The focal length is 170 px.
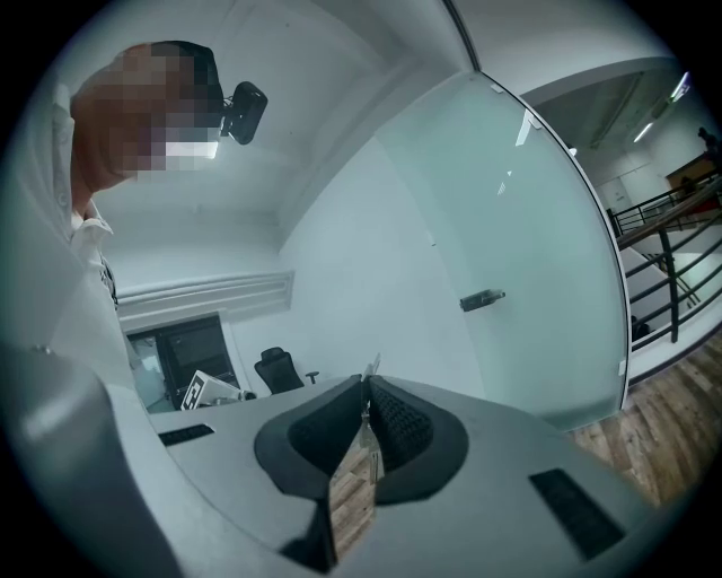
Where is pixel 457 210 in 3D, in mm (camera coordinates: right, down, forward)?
(476, -394, 751)

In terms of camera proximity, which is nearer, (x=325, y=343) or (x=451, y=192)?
(x=451, y=192)

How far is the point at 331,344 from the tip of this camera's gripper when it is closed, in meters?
1.734

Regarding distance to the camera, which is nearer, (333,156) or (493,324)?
(493,324)

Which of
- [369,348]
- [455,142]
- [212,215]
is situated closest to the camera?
[455,142]

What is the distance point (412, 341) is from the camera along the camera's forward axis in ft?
3.634

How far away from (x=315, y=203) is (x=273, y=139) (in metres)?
0.918

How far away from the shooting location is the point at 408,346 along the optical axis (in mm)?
1129

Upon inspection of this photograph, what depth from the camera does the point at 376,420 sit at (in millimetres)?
89

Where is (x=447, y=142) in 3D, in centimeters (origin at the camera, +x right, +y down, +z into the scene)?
(45.9, -79.5, 70.3)

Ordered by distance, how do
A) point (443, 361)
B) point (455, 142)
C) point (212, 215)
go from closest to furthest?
1. point (455, 142)
2. point (443, 361)
3. point (212, 215)

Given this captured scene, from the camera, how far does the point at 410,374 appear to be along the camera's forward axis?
1139 mm

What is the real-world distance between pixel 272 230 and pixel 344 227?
5.612 feet

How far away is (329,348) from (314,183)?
74.82 inches

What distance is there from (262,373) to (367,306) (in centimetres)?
140.4

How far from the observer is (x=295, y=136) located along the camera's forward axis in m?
1.443

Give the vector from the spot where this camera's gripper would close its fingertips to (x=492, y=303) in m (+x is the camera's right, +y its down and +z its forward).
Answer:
(0.622, 0.016, 0.589)

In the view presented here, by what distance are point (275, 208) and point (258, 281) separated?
4.207 feet

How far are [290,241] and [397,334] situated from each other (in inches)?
69.12

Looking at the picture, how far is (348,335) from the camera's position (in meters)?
1.533

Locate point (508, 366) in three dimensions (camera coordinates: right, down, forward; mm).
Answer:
(737, 395, 665)

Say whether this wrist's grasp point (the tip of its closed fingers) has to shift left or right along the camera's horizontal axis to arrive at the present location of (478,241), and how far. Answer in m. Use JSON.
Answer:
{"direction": "right", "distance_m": 0.562}

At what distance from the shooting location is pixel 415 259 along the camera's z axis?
3.379 feet

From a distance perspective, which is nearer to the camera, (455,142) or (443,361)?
(455,142)

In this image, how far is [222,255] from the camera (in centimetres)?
185.8

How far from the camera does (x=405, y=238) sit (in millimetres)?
1061

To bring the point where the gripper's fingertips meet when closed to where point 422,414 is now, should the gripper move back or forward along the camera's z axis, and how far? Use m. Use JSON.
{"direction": "back", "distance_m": 0.047}
